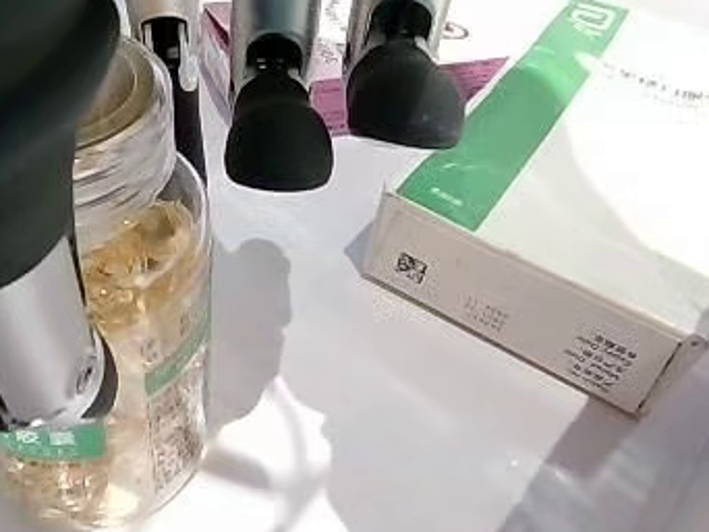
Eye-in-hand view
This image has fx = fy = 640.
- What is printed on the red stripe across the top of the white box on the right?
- The stripe on that box is green, not red, and it has white markings on it.
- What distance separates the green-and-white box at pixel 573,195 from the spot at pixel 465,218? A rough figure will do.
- 3 centimetres
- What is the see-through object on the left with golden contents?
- It is a clear bottle holding golden, shiny pieces that look like capsules.
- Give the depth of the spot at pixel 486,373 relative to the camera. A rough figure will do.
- 19 centimetres
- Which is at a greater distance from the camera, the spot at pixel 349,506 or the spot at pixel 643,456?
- the spot at pixel 643,456
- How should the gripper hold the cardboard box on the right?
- Gently by opposite sides, without crushing it.
